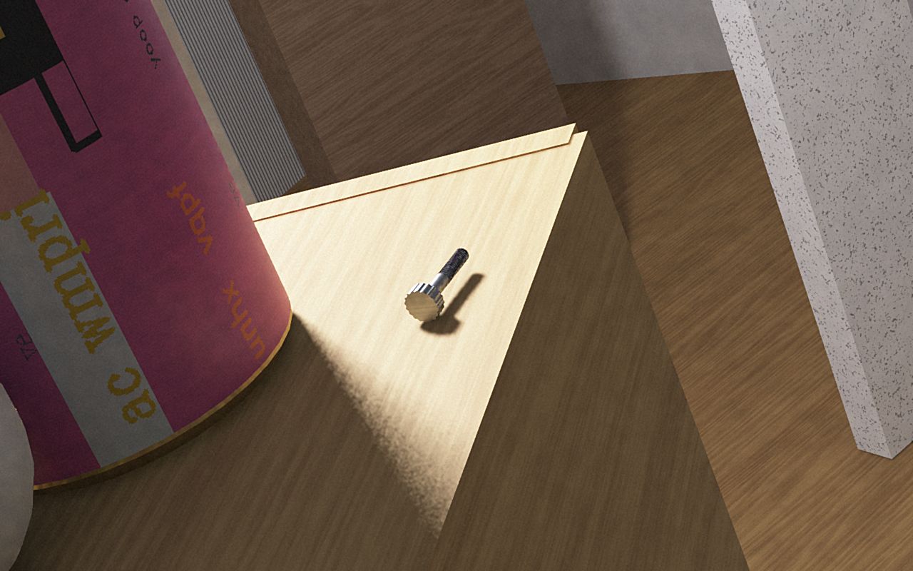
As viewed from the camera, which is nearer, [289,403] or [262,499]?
[262,499]

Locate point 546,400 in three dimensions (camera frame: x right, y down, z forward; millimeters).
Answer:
(17, 22, 346)

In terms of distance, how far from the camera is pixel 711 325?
3.175m

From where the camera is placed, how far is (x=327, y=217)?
0.419 m

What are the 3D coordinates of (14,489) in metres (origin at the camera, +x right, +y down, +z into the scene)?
(-0.073, 0.034, 0.305)

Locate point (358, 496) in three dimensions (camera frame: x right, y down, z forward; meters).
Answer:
(-0.016, 0.035, 0.307)

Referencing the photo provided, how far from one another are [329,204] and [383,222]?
0.025m

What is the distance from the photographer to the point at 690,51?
4164mm

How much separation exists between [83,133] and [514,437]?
0.092 meters

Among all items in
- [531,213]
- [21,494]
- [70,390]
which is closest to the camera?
[21,494]

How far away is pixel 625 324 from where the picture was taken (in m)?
0.404

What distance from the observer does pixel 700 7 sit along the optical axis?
4.080 metres

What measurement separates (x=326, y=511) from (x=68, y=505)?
62 mm

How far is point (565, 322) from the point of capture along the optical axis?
366 millimetres

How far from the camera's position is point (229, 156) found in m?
0.836

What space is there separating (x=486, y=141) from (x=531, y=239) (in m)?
2.797

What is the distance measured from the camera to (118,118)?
0.325 m

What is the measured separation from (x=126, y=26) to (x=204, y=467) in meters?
0.080

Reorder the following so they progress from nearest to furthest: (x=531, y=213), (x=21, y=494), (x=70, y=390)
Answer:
(x=21, y=494)
(x=70, y=390)
(x=531, y=213)

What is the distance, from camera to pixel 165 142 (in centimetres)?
33.5

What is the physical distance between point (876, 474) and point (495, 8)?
3.377ft

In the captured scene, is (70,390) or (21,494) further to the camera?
(70,390)

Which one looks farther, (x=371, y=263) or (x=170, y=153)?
(x=371, y=263)
